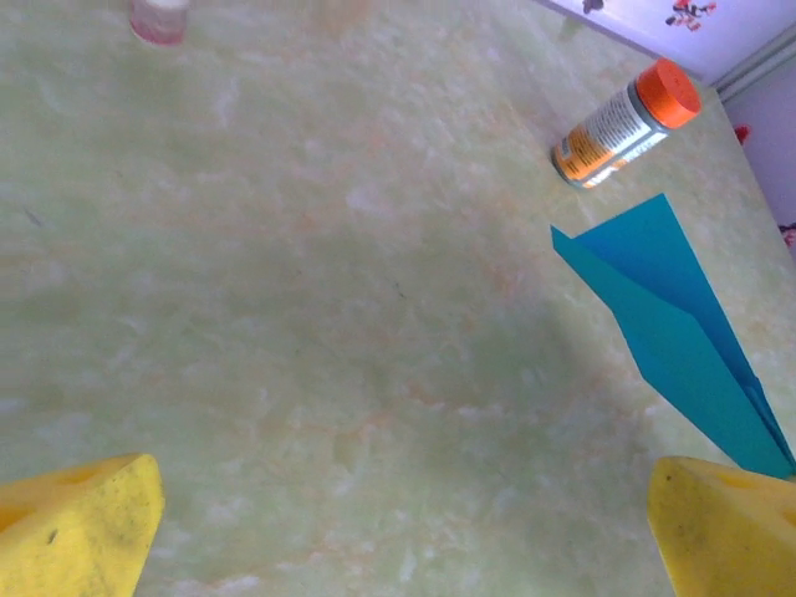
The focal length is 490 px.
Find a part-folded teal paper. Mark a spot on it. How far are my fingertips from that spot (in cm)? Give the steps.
Where the fingertips would meet: at (403, 451), depth ≈ 9.5 cm
Part-folded teal paper: at (637, 260), depth ≈ 25.7 cm
Forward = object depth - fingertip depth = 25.7 - 9.5 = 16.2 cm
Right of the fingertips ≈ 12.5 cm
Down from the fingertips ≈ -5.0 cm
Distance = sqrt(forward^2 + right^2 + down^2) = sqrt(16.2^2 + 12.5^2 + (-5.0)^2) = 21.1 cm
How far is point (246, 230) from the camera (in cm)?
27.2
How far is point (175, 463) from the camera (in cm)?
21.4
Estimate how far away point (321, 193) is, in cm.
30.6
